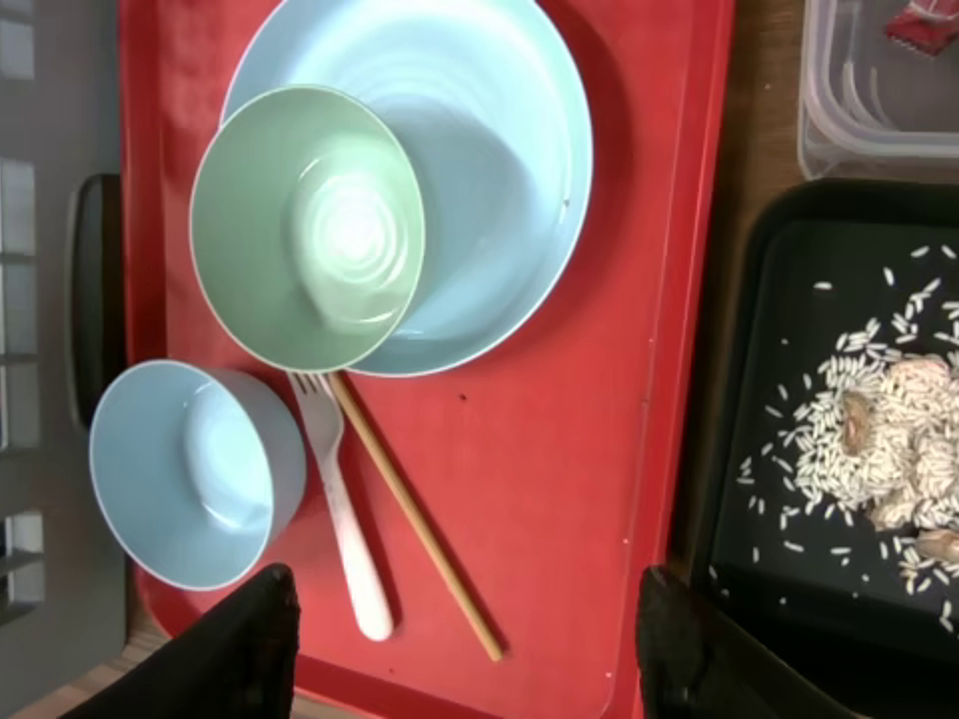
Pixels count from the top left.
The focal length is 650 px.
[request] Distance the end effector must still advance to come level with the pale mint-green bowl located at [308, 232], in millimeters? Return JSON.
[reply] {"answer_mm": 246}
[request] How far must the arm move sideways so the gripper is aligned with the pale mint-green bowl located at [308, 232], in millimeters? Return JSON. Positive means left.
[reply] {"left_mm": 79}
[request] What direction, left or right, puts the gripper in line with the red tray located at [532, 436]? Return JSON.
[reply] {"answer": "right"}
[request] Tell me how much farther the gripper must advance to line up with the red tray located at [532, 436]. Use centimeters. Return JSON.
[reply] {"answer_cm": 18.5}
